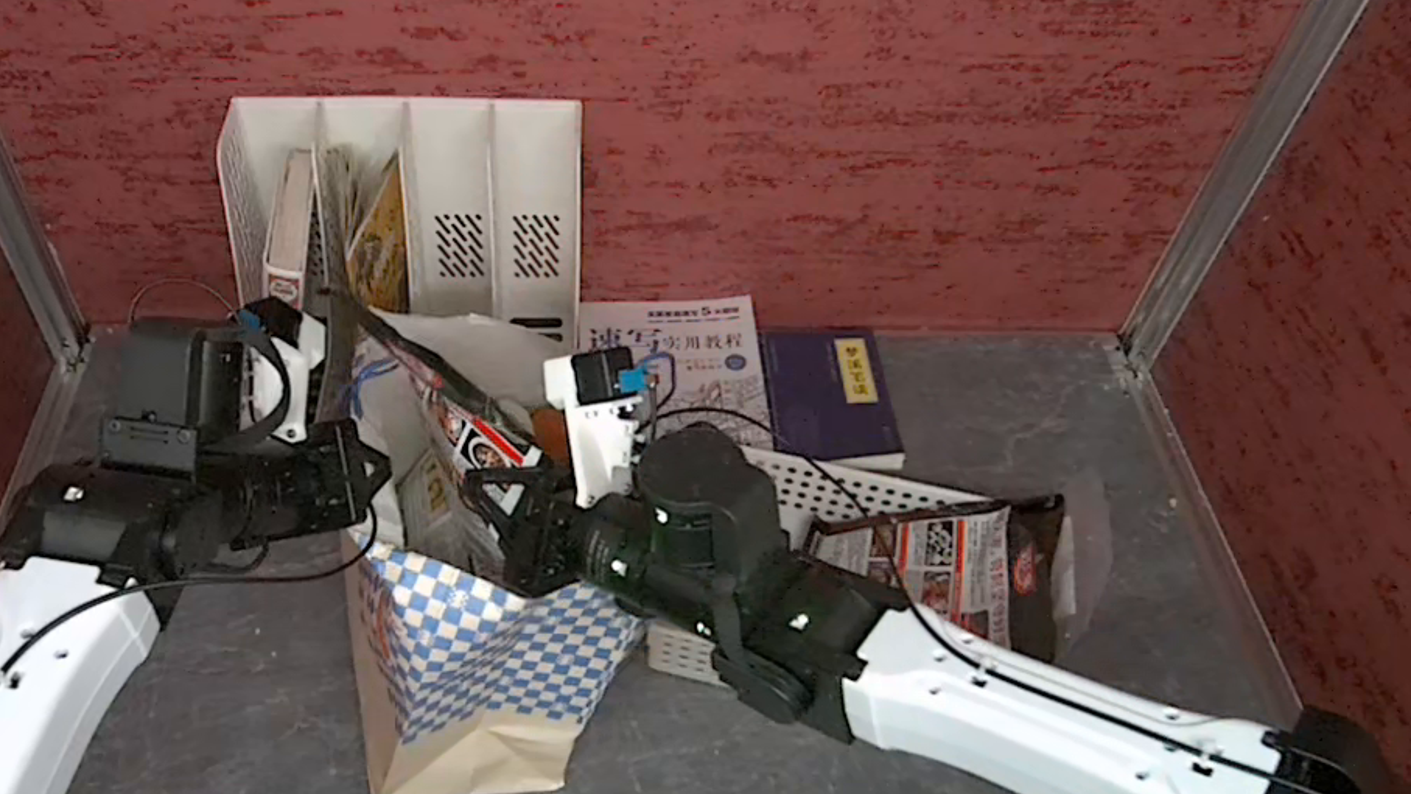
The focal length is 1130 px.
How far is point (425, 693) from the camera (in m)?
0.757
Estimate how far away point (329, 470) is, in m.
0.670
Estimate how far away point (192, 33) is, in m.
1.001
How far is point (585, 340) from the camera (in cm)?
121.8
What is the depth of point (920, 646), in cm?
55.6
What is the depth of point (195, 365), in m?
0.575
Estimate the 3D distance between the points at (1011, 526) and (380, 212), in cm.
61.3
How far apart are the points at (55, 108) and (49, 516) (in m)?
0.683
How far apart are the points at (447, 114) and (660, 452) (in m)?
0.576
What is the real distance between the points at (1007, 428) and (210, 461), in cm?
84.9
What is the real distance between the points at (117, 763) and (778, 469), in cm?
62.0
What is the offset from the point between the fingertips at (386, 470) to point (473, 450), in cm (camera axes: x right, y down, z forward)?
6.3, -1.4, -3.8
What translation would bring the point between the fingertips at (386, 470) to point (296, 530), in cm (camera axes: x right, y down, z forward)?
-4.0, 3.3, -9.5
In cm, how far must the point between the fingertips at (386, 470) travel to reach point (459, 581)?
11.3
